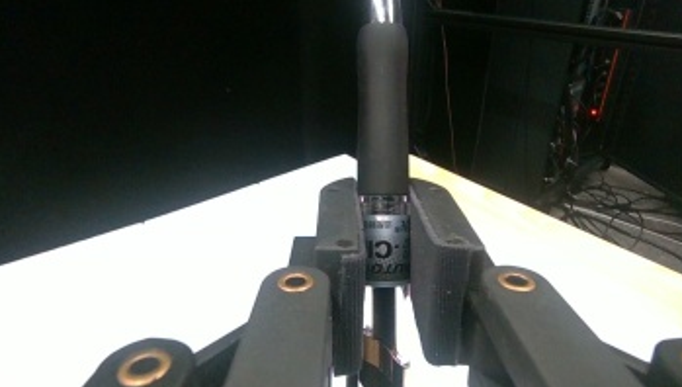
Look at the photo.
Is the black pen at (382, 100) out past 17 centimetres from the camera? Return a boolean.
False
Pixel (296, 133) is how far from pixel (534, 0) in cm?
The distance is about 82.3 centimetres.
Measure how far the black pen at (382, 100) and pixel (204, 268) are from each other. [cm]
They're about 27.5 centimetres apart.
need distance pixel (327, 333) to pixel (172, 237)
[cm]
Around 35.5 centimetres, point to point.
